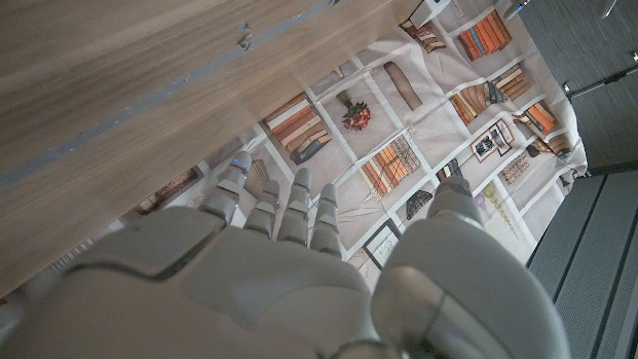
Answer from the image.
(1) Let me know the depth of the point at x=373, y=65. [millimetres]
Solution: roughly 695 mm
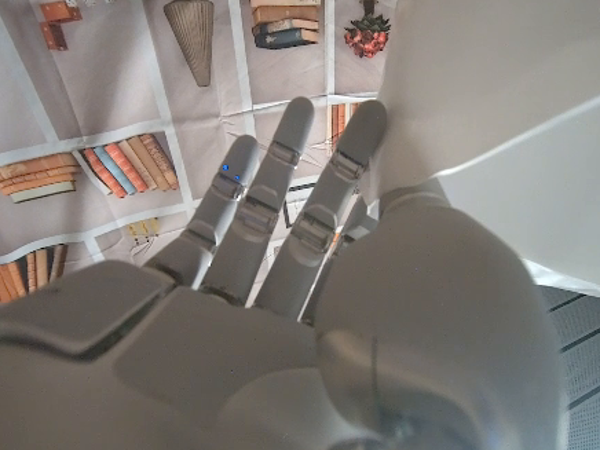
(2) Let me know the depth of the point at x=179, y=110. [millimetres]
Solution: roughly 573 mm
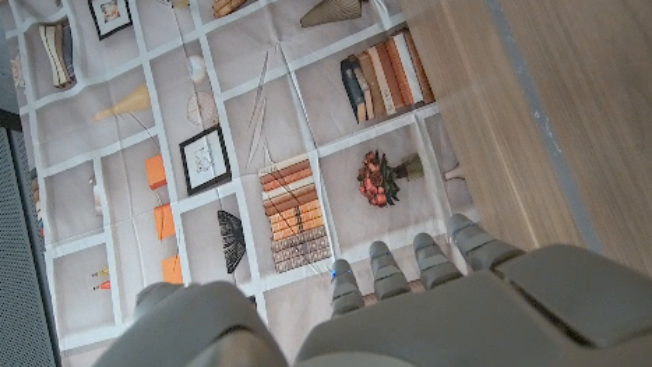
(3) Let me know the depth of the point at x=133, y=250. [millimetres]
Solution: roughly 631 mm
